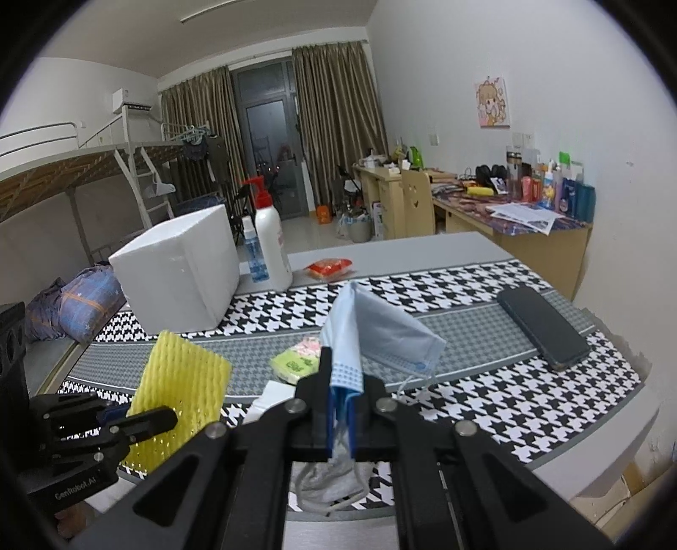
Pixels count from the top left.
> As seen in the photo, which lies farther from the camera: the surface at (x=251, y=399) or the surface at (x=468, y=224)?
the surface at (x=468, y=224)
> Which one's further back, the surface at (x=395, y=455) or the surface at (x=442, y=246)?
the surface at (x=442, y=246)
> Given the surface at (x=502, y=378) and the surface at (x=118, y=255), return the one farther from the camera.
the surface at (x=118, y=255)
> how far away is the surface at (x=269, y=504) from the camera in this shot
~4.0 centimeters
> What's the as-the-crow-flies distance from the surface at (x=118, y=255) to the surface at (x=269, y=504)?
~43.0 centimeters
